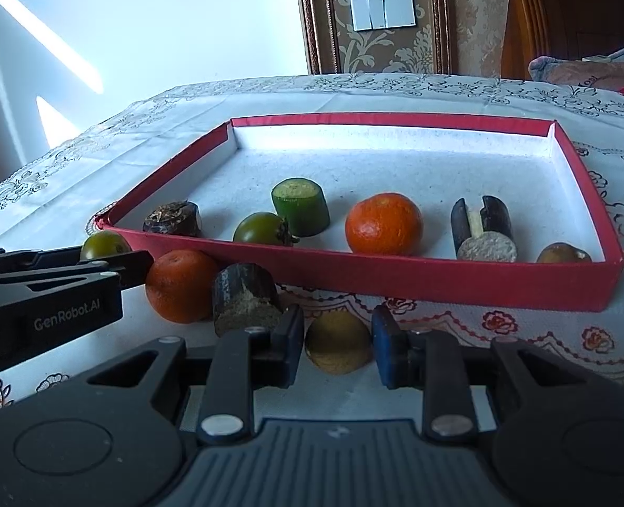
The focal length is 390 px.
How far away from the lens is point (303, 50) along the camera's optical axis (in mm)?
880

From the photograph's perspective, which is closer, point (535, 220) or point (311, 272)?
point (311, 272)

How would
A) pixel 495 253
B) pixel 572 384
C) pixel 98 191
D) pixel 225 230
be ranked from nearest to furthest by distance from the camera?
pixel 572 384 → pixel 495 253 → pixel 225 230 → pixel 98 191

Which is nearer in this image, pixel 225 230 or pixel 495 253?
pixel 495 253

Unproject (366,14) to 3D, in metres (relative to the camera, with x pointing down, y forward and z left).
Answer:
(-0.597, 0.849, -0.131)

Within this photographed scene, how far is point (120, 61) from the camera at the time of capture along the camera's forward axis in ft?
2.747

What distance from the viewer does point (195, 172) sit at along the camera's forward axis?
344 millimetres

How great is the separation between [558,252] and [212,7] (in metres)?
0.956

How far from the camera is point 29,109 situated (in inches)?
32.40

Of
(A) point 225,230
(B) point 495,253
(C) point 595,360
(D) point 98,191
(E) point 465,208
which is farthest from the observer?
(D) point 98,191

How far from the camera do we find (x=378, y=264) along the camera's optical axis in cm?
18.2

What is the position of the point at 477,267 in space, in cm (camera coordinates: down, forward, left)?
(0.7, 16.4, -7.3)

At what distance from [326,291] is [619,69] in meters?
1.189

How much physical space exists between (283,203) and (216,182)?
0.124 metres

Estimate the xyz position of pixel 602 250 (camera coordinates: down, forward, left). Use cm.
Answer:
(0.2, 16.8, -15.4)

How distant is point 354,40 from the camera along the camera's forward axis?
884 millimetres

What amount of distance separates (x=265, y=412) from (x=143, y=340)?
8.6 centimetres

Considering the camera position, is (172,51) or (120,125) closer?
(120,125)

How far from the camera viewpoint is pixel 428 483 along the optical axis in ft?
0.151

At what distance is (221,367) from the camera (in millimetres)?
78

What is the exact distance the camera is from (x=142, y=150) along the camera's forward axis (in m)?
0.466

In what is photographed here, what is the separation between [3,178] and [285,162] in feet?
3.515

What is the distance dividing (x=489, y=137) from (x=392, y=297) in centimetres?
19.3
